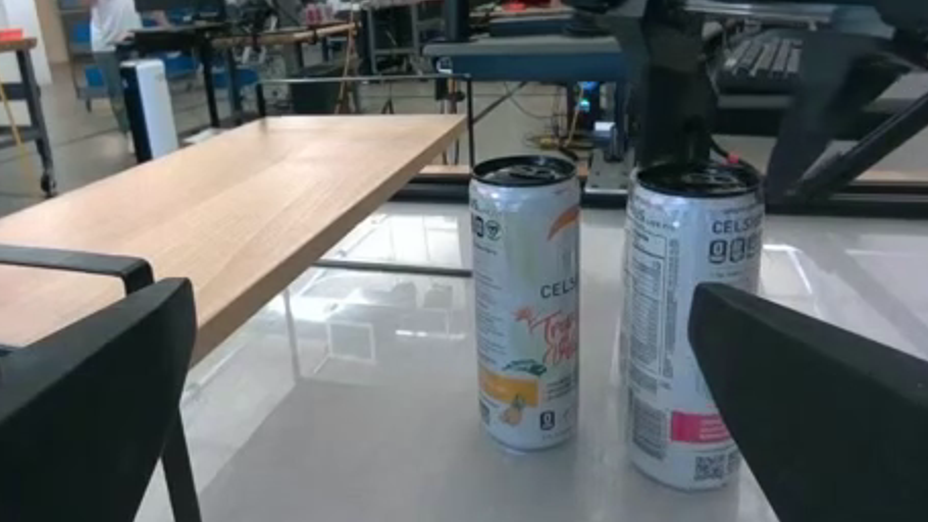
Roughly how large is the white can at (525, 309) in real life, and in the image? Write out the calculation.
Real size ≈ 16.4 cm
Edge pixels: (525, 158), (525, 449)
Apparent size = 449 - 158 = 291 px
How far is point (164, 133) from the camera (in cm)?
243.4
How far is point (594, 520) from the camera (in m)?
0.322
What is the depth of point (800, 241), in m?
0.623
